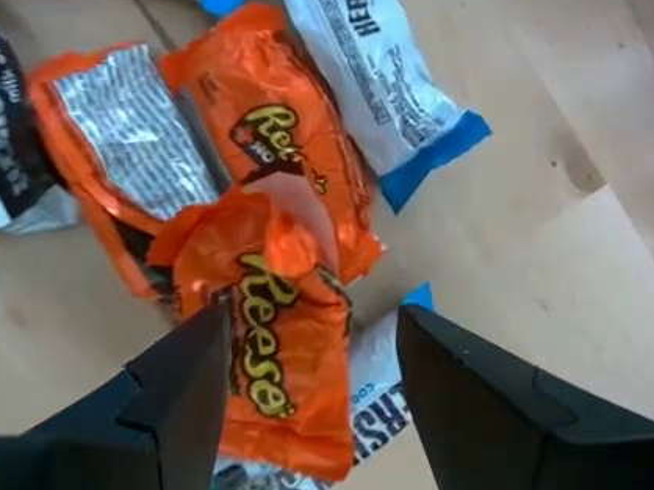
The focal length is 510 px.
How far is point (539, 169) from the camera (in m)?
0.15
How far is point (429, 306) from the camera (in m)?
0.15
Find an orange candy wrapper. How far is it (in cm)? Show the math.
Pixel: (238, 248)
Edges: (218, 202), (323, 478)
Size in pixels = √((323 − 218)² + (478 − 202)²) = 295 px
Physical size ≈ 7.3 cm
Distance = focal length × physical size / size in pixels = 510 × 7.3 / 295 = 12.6 cm
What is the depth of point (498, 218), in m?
0.15
